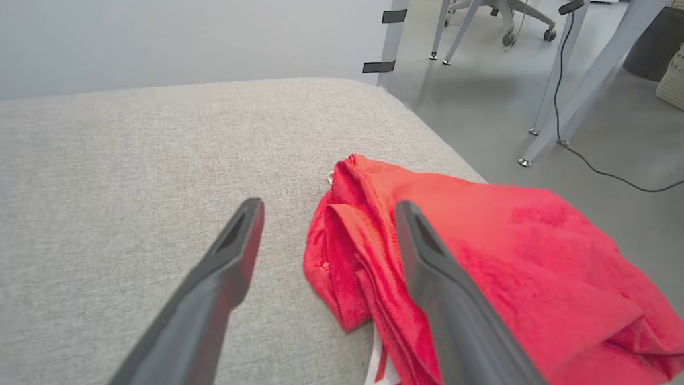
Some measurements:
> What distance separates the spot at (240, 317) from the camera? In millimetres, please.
Approximately 170 millimetres
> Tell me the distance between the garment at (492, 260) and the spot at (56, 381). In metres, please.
Approximately 0.216 metres
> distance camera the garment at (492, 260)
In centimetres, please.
Approximately 18.1 centimetres
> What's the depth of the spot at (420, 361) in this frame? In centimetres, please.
Approximately 14.1 centimetres
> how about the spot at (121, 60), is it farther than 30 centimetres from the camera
Yes
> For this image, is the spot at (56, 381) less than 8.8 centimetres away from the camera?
No
